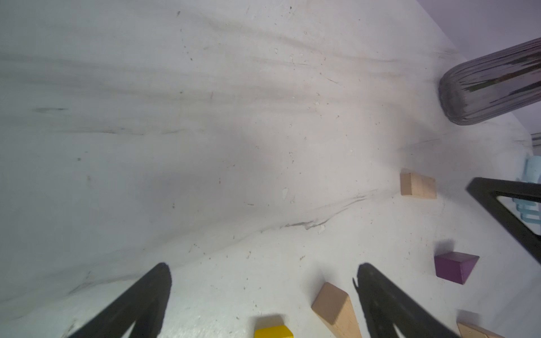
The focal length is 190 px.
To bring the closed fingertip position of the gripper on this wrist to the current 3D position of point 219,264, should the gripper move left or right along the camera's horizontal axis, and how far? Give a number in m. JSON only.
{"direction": "left", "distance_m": 0.037}

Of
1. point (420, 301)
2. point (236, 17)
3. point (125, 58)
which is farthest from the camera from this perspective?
point (420, 301)

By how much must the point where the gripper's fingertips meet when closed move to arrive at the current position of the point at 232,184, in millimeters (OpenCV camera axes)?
(-29, -36, 67)

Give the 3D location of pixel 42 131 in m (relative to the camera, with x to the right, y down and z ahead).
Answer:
(-0.139, -0.021, 0.118)

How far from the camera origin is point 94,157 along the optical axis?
0.415 ft

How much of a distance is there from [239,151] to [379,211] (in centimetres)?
18.7

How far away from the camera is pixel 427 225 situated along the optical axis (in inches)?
10.68

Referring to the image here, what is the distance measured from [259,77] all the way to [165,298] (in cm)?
17.6

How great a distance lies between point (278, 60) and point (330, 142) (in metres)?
0.101

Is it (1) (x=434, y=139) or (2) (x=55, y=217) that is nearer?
(2) (x=55, y=217)

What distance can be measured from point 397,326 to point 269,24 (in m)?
0.240

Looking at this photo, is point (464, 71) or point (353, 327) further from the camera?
point (464, 71)

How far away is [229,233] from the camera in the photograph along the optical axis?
156 mm

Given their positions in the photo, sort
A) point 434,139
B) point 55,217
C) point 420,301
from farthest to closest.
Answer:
point 434,139
point 420,301
point 55,217

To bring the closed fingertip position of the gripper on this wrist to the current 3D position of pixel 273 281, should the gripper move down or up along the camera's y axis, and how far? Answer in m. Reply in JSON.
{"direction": "down", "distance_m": 0.044}

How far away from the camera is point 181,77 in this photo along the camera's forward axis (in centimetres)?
15.7

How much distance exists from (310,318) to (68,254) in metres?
0.191

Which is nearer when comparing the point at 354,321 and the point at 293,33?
the point at 354,321

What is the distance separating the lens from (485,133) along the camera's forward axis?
0.403 meters

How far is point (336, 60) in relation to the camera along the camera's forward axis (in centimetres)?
23.7

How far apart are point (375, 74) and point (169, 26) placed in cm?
25.9

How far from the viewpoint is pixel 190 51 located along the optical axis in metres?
0.162

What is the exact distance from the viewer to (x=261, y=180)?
174mm

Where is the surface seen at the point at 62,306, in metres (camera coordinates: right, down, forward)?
(-0.120, 0.077, 0.111)

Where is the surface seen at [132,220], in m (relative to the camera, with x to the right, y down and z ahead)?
(-0.092, 0.034, 0.131)

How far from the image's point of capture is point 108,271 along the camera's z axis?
122 millimetres

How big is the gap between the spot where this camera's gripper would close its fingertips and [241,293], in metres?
0.077
